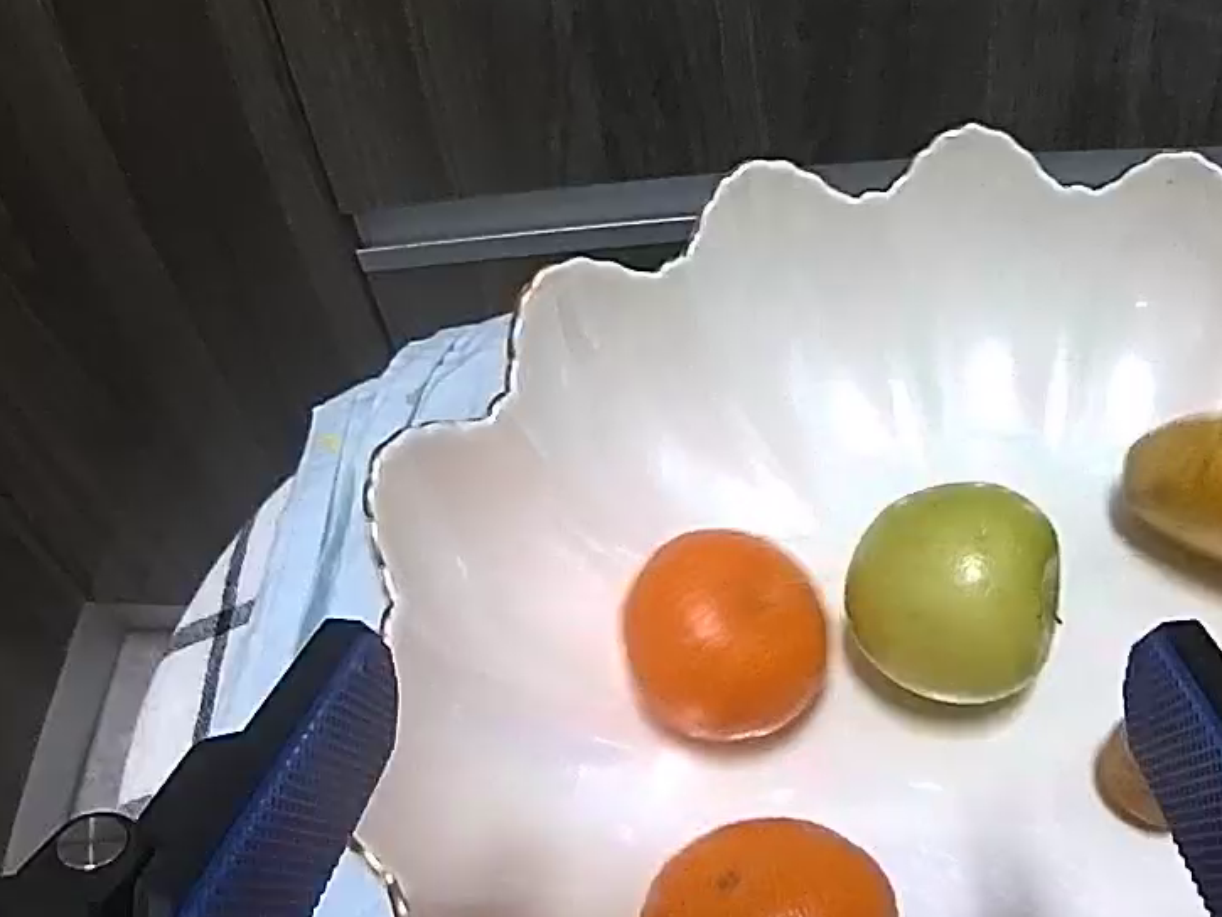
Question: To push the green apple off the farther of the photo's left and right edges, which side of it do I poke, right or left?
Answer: Right.

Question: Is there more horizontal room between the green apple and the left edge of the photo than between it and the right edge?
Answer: Yes.

